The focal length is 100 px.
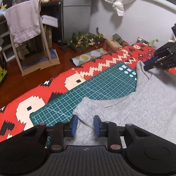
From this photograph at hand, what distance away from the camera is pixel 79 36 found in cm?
139.4

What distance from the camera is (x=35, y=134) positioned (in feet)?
0.253

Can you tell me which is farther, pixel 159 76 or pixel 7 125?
pixel 159 76

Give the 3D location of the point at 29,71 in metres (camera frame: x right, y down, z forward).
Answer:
(-0.666, -0.199, 1.015)

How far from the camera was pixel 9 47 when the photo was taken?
1.091 metres

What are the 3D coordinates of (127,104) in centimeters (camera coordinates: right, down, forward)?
(8.0, 3.3, 19.1)

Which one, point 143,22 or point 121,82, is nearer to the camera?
point 121,82

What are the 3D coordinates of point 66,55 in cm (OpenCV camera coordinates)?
(-28.5, -43.0, 126.8)

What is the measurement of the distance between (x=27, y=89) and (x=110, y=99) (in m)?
0.921

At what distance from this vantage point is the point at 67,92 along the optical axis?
21.6 centimetres

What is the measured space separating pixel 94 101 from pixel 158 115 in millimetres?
150

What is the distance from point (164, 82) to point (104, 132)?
0.942 ft

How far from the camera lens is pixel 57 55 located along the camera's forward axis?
1.268 metres

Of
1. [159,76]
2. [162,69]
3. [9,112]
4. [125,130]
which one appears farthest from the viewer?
[159,76]

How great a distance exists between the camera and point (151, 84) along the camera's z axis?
240 mm

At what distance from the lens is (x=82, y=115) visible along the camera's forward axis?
6.45 inches

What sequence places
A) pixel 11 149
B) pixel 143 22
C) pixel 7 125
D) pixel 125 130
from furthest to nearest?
pixel 143 22 → pixel 7 125 → pixel 125 130 → pixel 11 149

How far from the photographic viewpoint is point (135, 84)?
0.247 m

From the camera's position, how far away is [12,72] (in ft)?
3.319

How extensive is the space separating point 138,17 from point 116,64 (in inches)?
47.94

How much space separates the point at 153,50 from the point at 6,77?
4.816ft

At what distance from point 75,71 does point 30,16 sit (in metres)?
0.798

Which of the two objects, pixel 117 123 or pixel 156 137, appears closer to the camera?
pixel 156 137
